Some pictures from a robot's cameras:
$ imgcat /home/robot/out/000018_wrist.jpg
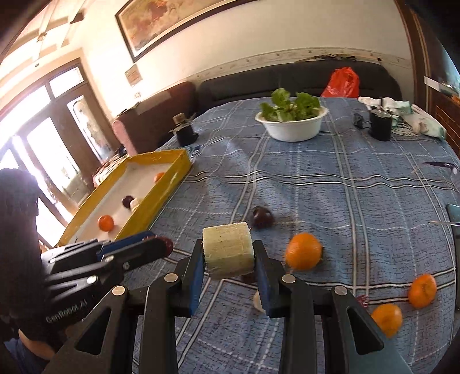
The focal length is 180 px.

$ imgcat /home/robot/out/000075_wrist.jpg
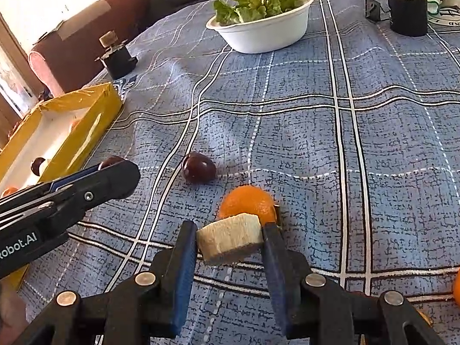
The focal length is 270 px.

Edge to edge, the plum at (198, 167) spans 0.027 metres.
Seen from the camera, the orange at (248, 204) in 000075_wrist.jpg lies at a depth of 0.148 metres.
